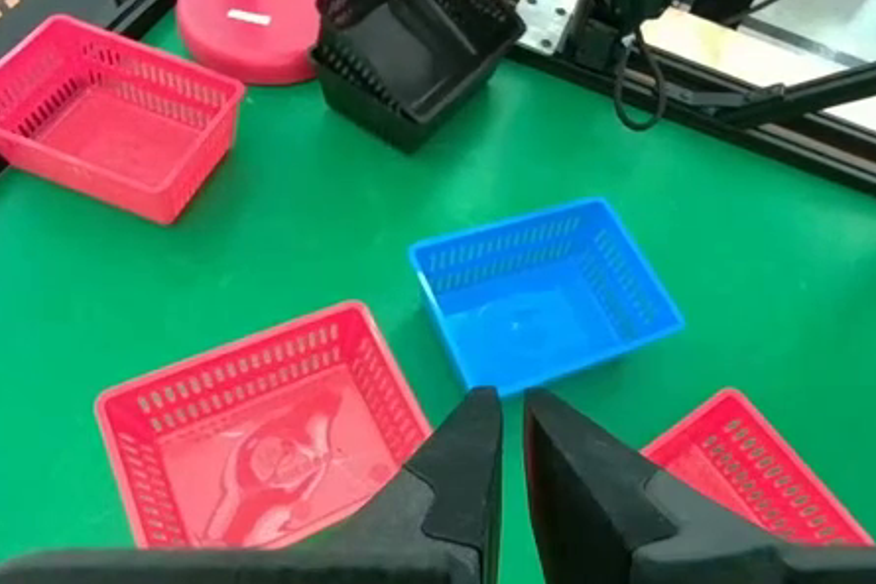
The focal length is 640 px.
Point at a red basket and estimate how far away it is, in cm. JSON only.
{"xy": [262, 427], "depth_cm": 38.7}
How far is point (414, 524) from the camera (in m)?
0.061
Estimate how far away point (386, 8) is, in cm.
54.7
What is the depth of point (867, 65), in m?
0.511
